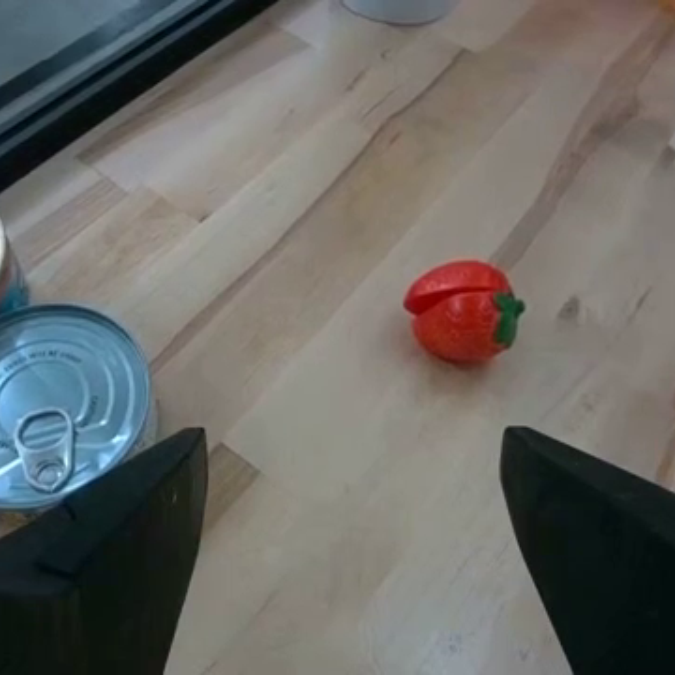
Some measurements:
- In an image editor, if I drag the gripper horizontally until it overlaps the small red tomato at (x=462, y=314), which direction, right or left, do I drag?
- Right
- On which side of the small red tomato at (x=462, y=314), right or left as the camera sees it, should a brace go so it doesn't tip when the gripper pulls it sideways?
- Left
